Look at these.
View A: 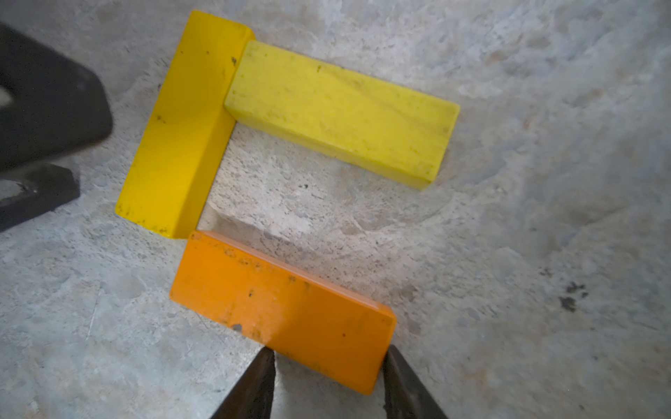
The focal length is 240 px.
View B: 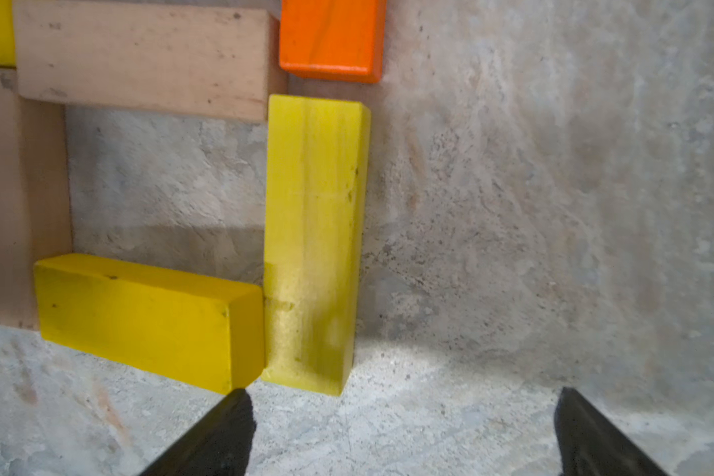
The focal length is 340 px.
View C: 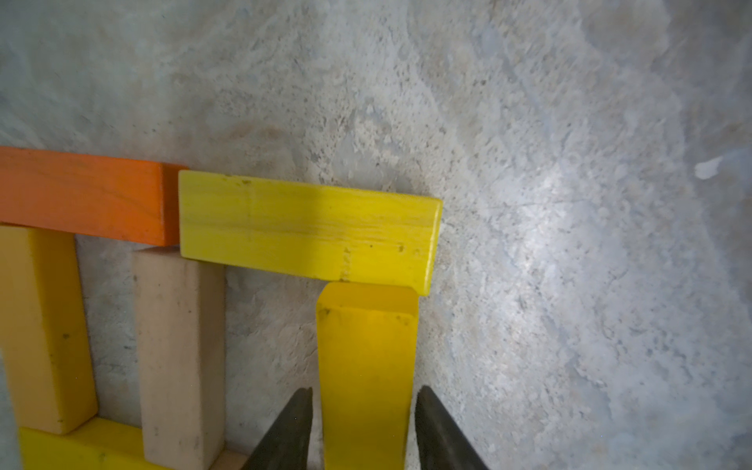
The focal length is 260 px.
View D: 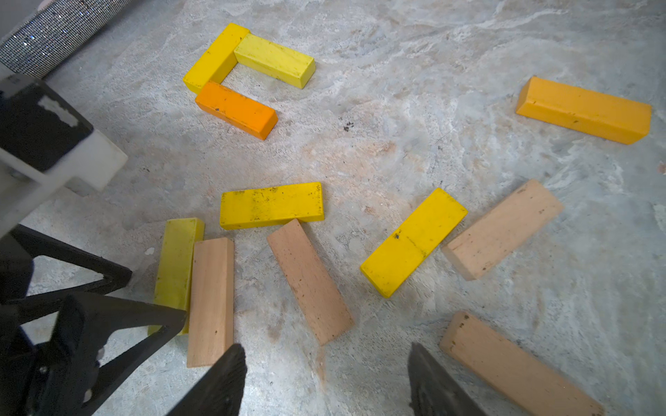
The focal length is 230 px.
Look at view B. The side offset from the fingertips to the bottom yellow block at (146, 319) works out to 8.5 centimetres left.
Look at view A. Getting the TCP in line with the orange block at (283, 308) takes 1.6 centimetres left and 2.4 centimetres up.
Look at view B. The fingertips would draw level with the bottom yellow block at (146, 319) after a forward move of 2.3 centimetres.
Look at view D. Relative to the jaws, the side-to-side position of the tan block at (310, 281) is 1.1 centimetres left.
